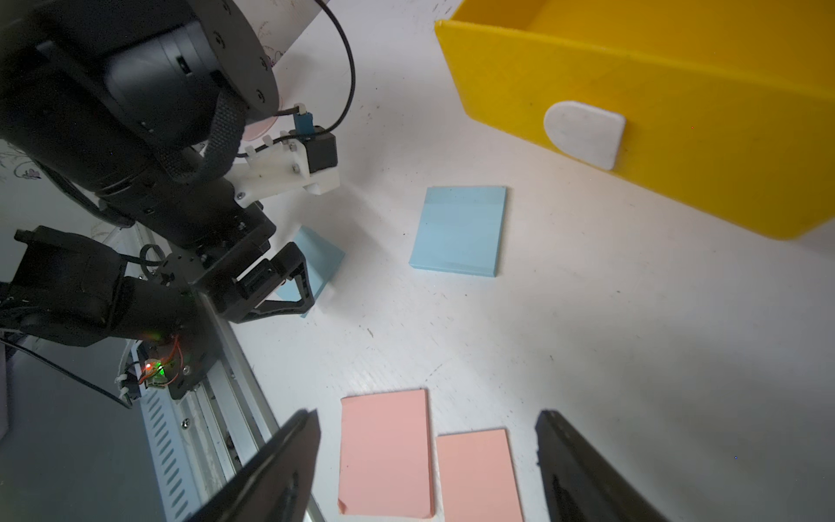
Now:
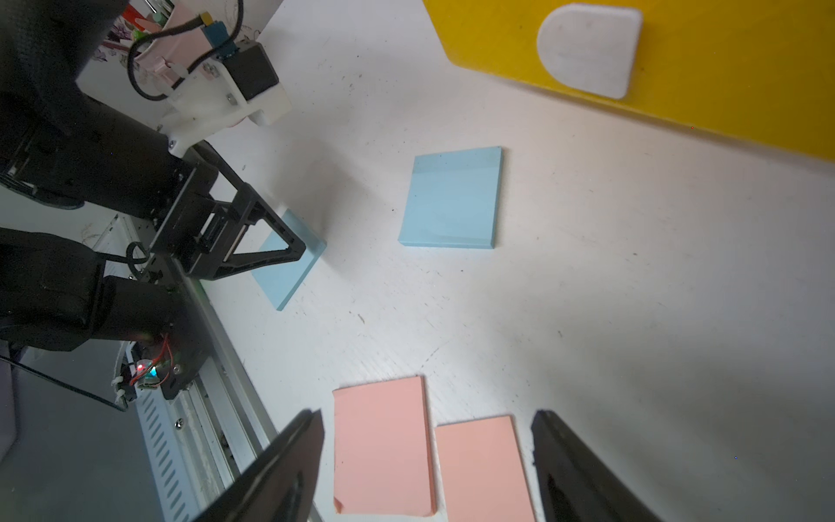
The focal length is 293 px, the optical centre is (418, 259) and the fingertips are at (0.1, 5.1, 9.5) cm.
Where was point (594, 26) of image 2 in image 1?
[589, 119]
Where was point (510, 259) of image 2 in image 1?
[510, 288]
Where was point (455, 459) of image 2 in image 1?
[453, 467]
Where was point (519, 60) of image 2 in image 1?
[527, 127]
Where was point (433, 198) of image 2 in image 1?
[443, 227]
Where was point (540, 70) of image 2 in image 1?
[544, 138]
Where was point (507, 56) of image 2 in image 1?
[517, 121]
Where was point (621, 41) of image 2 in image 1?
[610, 133]
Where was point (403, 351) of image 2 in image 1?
[408, 365]
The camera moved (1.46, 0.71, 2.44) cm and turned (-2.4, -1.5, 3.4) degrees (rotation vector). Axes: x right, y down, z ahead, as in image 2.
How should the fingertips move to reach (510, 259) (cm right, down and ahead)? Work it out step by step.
Match in image 1: (510, 288)
Lens distortion: small, but non-square pixels can throw off triangulation
Estimated depth ≈ 21.0 cm
Right of the camera = (x − centre x) × depth ÷ focal length = (510 − 418) × 21.0 ÷ 293 = 6.6 cm
Down from the camera = (y − centre y) × depth ÷ focal length = (259 − 259) × 21.0 ÷ 293 = 0.0 cm
Offset = (right, down, depth) − fingertips = (6.6, 0.0, 21.0) − (0.1, 5.1, 9.5) = (6.5, -5.1, 11.5) cm
Between the fingers? no
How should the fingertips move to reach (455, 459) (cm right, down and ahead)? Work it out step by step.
Match in image 1: (453, 467)
Lens distortion: small
With the camera's turn undone = (453, 467) rotated by (2.4, 1.5, -3.4) degrees = (471, 447)
Shift in x = 471 − 455 = 16 px
Pixels from centre = 471 − 418 = 53 px
Depth = (focal length × move right − pixels from centre × move ahead) ÷ shift = (293 × 1.46 − 53 × 2.44) ÷ 16 = (427.78 − 129.32) ÷ 16 = 298.46 ÷ 16 = 18.7 cm
Right of the camera ≈ 2.3 cm
Down from the camera ≈ 11.9 cm
Offset = (right, down, depth) − fingertips = (2.3, 11.9, 18.7) − (0.1, 5.1, 9.5) = (2.2, 6.8, 9.2) cm
Between the fingers? no
